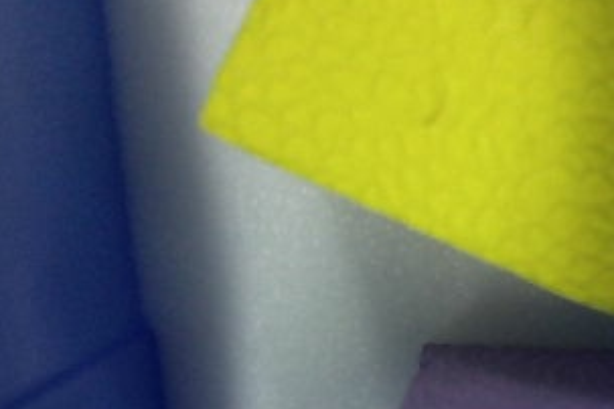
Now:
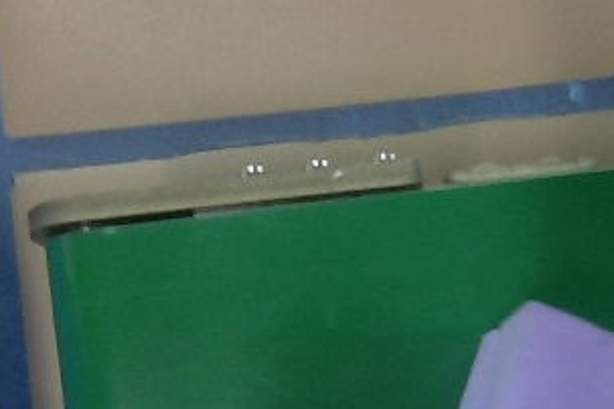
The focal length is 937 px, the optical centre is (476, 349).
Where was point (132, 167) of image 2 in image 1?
out of view
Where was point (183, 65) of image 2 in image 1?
out of view
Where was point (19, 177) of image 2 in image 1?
out of view
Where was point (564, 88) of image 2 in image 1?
out of view
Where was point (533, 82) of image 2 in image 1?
out of view
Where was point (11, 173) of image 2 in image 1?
out of view
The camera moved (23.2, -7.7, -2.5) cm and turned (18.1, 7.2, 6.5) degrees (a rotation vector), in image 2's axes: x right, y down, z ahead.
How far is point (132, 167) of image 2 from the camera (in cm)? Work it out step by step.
Match in image 1: out of view, so can't triangulate
Estimated depth ~ 25.8 cm
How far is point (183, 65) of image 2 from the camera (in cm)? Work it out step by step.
Match in image 1: out of view, so can't triangulate
Estimated depth ~ 26.1 cm
